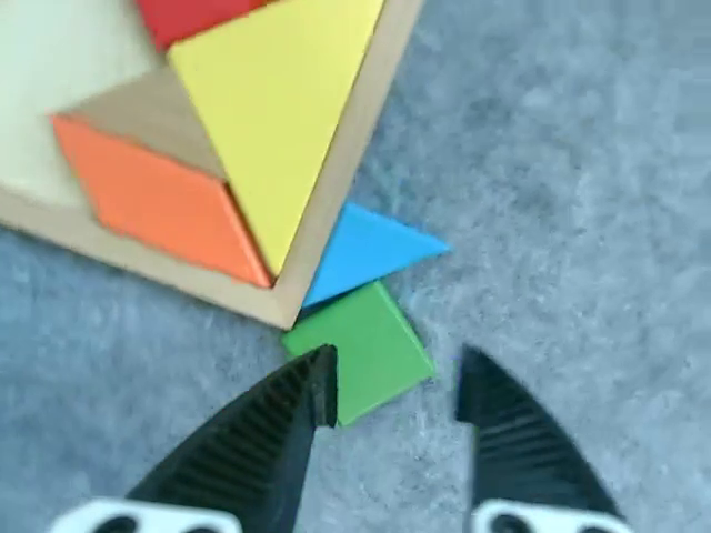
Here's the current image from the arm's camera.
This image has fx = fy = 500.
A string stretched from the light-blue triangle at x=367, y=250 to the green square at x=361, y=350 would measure 3.1 cm.
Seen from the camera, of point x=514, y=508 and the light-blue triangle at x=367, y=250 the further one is the light-blue triangle at x=367, y=250.
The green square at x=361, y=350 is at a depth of 15.3 cm.
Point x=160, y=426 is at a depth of 16.3 cm.
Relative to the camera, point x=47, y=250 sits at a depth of 15.2 cm.
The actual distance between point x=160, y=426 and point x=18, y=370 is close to 4.7 cm.
